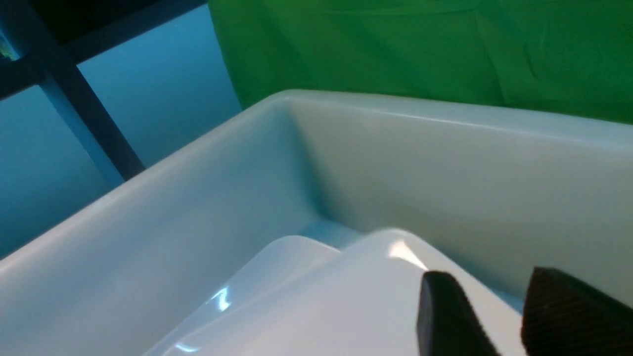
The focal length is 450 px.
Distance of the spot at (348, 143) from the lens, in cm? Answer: 38.7 cm
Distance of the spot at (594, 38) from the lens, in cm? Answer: 24.5 cm
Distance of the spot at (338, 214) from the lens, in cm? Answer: 46.0 cm
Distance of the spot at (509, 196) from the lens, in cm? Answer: 29.6 cm
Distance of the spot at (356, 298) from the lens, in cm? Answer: 34.0 cm
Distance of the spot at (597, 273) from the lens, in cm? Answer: 28.2 cm
